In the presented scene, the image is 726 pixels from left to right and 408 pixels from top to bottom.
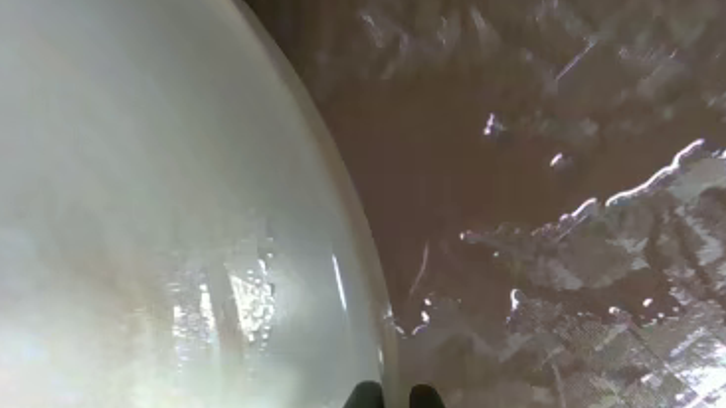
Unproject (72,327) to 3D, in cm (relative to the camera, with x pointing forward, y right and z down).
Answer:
(13.2, -5.8, 2.5)

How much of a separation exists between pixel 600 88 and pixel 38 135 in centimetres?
10.8

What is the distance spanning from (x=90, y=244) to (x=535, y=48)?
0.311 ft

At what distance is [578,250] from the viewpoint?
0.14 meters

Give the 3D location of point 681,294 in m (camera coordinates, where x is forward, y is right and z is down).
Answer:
(0.135, 0.068, 0.019)

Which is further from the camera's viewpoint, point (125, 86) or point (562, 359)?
point (562, 359)

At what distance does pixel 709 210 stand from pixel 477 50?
5.8 centimetres

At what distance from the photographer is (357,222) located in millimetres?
136

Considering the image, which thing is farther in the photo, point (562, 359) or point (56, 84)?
point (562, 359)

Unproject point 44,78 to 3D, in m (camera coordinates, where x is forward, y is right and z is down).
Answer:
(0.118, -0.058, -0.023)

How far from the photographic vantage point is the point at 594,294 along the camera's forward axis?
13.8 cm

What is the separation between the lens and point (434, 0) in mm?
125

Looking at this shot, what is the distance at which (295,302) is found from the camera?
0.12 metres

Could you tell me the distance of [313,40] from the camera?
13.2cm

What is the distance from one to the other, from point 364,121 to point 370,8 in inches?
0.91

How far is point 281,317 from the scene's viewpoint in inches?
4.82

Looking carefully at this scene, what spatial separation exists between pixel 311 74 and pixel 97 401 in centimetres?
8.0

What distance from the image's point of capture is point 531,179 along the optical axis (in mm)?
132

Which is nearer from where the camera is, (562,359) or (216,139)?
(216,139)

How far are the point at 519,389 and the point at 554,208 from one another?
0.04 metres

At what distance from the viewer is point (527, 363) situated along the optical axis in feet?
0.48
